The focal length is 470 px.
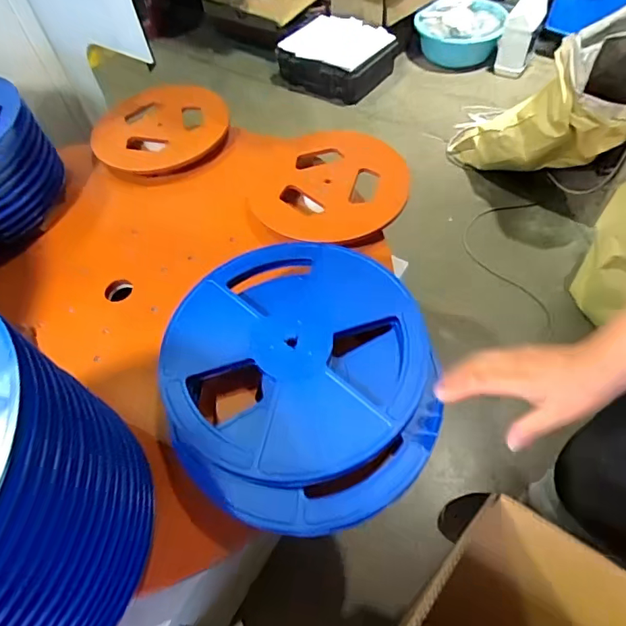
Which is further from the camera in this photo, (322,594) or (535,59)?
(535,59)

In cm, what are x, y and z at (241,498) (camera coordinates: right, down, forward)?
(-7.5, 19.3, 49.5)

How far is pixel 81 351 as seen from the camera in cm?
69.7

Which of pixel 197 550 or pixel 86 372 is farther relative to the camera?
pixel 86 372

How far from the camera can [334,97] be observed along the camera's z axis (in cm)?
191.2

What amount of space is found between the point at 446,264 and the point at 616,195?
1.514 feet

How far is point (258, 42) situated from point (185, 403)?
7.604 feet

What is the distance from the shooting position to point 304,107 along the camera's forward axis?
191.9 centimetres

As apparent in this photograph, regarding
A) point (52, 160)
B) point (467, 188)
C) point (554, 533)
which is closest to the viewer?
point (554, 533)

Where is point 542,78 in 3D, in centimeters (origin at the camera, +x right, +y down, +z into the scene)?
(92.7, -94.9, 192.0)

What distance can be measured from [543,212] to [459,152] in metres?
0.364

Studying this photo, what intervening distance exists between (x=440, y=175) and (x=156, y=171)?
107.0cm

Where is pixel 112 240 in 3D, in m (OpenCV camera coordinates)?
(-0.355, -0.128, 0.838)

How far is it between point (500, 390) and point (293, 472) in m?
0.226

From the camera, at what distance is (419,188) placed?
1641 mm

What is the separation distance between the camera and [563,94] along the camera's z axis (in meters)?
1.151

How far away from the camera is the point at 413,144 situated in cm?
174.2

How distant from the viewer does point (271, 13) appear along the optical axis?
2053mm

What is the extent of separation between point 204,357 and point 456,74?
191.2 centimetres

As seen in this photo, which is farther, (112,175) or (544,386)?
(112,175)

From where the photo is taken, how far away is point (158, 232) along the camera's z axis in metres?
0.837

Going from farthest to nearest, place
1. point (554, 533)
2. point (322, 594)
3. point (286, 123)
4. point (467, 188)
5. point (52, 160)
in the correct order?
point (286, 123) → point (467, 188) → point (322, 594) → point (52, 160) → point (554, 533)

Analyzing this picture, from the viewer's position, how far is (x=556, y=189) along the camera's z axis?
151.9 centimetres
